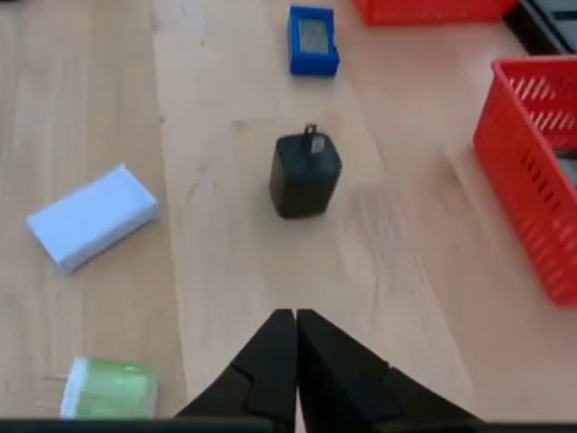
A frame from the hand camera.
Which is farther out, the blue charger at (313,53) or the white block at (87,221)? blue charger
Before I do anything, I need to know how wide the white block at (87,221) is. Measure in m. 0.036
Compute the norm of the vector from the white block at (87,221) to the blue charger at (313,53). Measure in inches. 7.9
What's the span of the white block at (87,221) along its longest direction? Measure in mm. 60
